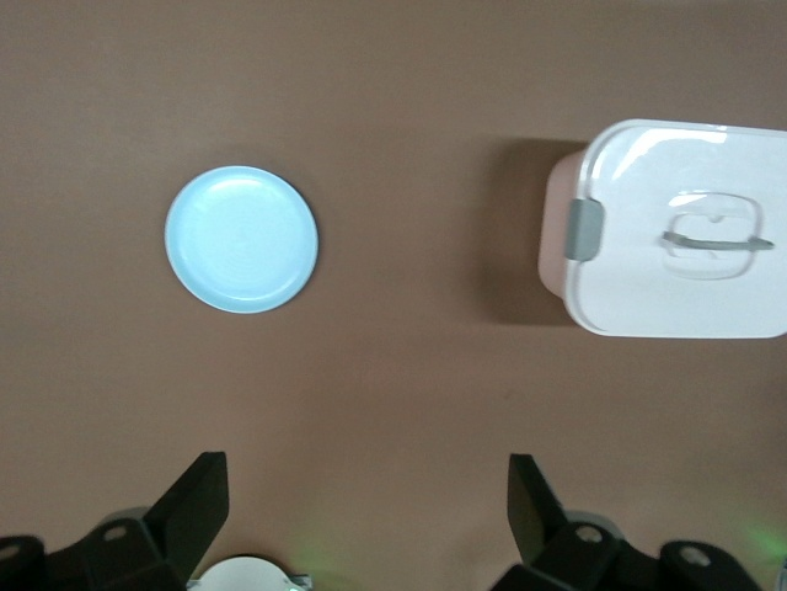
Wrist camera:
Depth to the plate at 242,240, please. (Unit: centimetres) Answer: approximately 61.5 centimetres
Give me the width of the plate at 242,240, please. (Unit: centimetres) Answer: approximately 18.9 centimetres
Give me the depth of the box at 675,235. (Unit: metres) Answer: approximately 0.531 metres
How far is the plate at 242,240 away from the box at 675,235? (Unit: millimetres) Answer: approximately 519 millimetres
